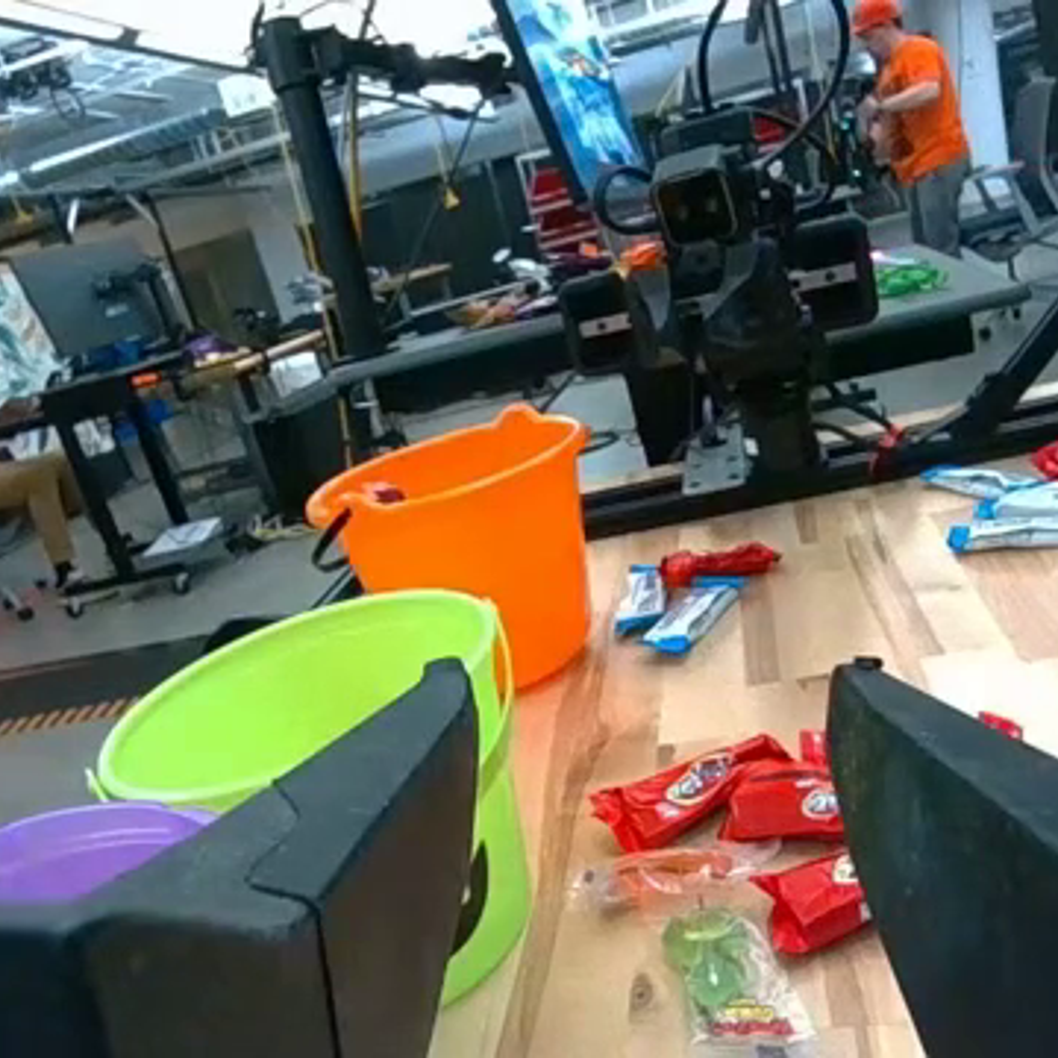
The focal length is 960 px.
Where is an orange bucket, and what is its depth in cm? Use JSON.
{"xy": [480, 533], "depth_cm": 49.4}
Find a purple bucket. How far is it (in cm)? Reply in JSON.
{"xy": [54, 853], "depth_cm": 25.0}
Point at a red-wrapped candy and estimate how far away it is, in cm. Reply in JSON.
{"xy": [780, 797], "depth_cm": 37.0}
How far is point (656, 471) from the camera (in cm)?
88.8
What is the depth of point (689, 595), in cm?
60.9
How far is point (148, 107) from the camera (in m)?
5.17
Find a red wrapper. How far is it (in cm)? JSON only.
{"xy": [818, 912], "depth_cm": 31.5}
